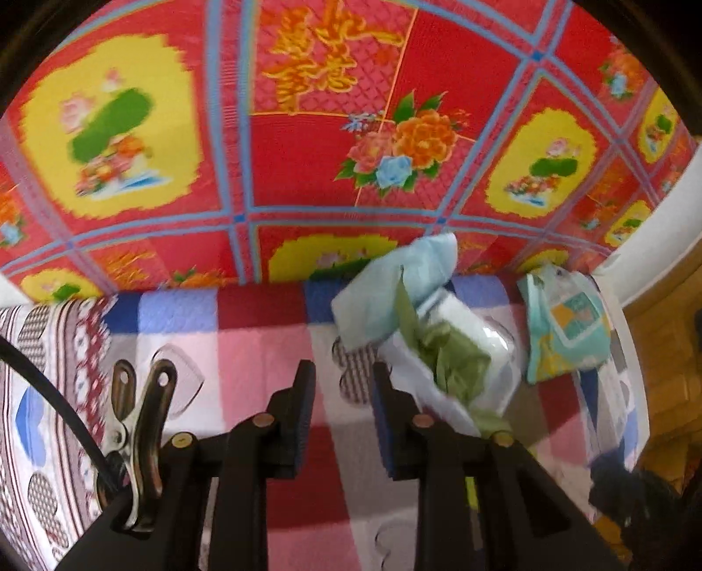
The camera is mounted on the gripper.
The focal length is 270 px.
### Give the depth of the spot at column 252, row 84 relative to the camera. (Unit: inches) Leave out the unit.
3.3

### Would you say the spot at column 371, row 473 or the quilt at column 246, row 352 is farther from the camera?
quilt at column 246, row 352

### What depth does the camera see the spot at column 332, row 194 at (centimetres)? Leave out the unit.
15.4

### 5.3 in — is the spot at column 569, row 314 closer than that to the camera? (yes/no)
no

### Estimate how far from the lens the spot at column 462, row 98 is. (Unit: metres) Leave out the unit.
0.100

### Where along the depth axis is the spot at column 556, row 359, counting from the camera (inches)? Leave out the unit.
7.9

